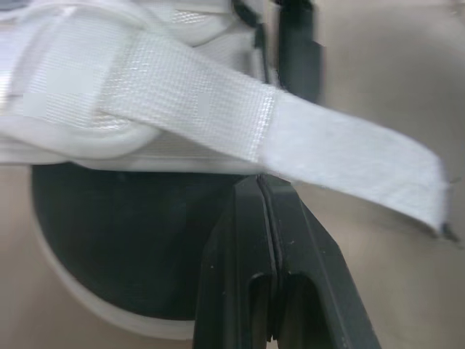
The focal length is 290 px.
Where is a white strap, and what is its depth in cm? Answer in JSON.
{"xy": [84, 109], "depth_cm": 8.2}
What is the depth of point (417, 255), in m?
0.101
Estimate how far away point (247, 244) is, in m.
0.060
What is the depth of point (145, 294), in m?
0.089
